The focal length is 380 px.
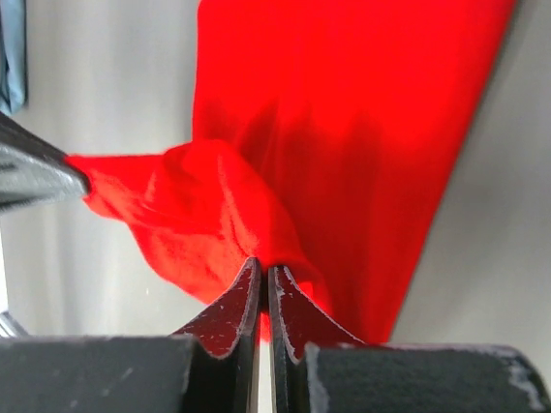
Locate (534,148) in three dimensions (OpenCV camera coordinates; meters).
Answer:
(0.115, -0.026, 0.167)

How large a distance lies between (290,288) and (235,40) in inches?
7.81

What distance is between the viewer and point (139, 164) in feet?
0.667

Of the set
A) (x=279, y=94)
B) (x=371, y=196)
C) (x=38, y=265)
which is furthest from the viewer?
(x=38, y=265)

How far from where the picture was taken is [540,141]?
166 mm

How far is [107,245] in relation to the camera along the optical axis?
0.422 metres

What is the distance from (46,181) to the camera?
0.667ft

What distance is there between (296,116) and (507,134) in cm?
11.2

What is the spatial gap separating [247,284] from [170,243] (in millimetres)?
115

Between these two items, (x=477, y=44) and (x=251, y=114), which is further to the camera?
(x=251, y=114)

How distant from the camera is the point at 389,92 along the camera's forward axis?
0.195m

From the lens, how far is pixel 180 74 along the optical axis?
0.306 metres

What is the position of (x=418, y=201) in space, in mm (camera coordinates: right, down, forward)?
(75, -3, 198)

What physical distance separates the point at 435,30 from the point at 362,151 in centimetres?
6.7

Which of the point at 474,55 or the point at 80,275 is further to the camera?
the point at 80,275

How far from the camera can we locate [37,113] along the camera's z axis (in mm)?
488

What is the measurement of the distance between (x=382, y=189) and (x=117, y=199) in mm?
144

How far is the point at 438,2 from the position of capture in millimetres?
172

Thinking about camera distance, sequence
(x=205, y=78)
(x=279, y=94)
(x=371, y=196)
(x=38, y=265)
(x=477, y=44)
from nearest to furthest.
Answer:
1. (x=477, y=44)
2. (x=371, y=196)
3. (x=279, y=94)
4. (x=205, y=78)
5. (x=38, y=265)

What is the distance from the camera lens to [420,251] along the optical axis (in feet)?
0.670

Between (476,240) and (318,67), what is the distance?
12.5 centimetres

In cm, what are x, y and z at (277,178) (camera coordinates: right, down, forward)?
(0.1, -1.8, 24.2)

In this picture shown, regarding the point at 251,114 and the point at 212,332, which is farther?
the point at 251,114
